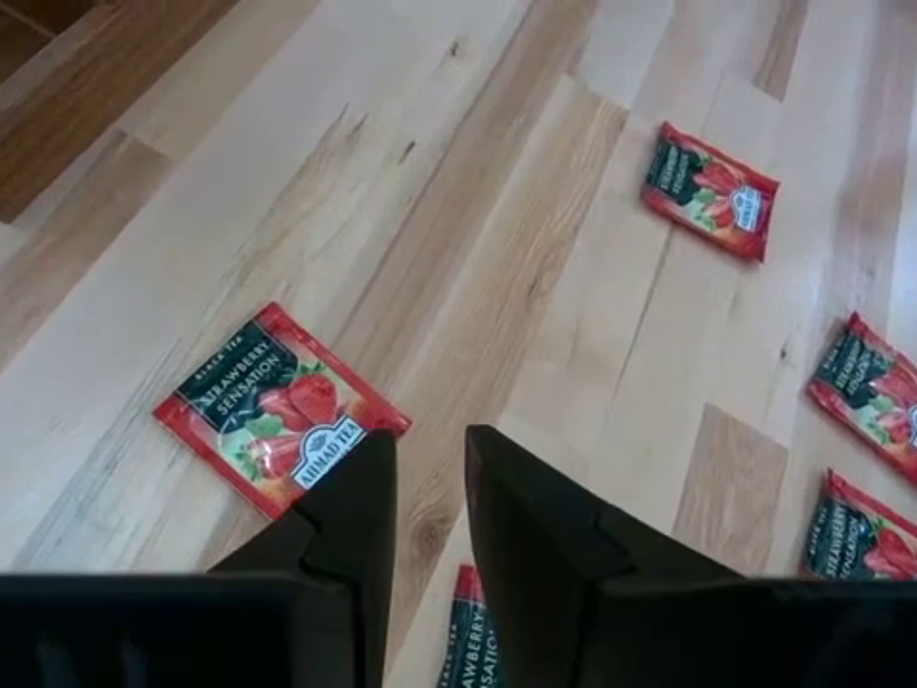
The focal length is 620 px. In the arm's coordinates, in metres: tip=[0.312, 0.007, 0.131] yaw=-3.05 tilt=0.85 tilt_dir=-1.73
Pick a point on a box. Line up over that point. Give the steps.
Box: pixel (2, 123)
Spot straight below the gripper: (309, 561)
Gap right in the image ~ -0.121 m
Gap up in the image ~ 0.134 m
Image right, in the arm's axes = (cos(yaw), sin(yaw)) = (cos(-3.05), sin(-3.05)) = (-0.996, -0.091)
Image up, in the arm's axes = (-sin(yaw), cos(yaw)) = (0.091, -0.996)
Move = gap right * image right + gap up * image up = -0.121 * (-0.996, -0.091) + 0.134 * (0.091, -0.996) = (0.133, -0.122) m
Goal = tip + move = (0.312, 0.007) + (0.133, -0.122) = (0.445, -0.115) m
Length of the move = sqrt(0.133**2 + (-0.122)**2) = 0.180 m
Lined up to begin with (within 0.02 m)? 0.180 >= 0.02, so no
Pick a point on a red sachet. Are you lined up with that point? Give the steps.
Red sachet: pixel (281, 406)
Spot straight below the gripper: (309, 561)
Gap right in the image ~ -0.014 m
Gap up in the image ~ 0.057 m
Image right, in the arm's axes = (cos(yaw), sin(yaw)) = (cos(-3.05), sin(-3.05)) = (-0.996, -0.091)
Image up, in the arm's axes = (-sin(yaw), cos(yaw)) = (0.091, -0.996)
Move = gap right * image right + gap up * image up = -0.014 * (-0.996, -0.091) + 0.057 * (0.091, -0.996) = (0.019, -0.055) m
Goal = tip + move = (0.312, 0.007) + (0.019, -0.055) = (0.331, -0.048) m
Length of the move = sqrt(0.019**2 + (-0.055)**2) = 0.058 m
Lined up (within 0.02 m)? 0.058 >= 0.02, so no
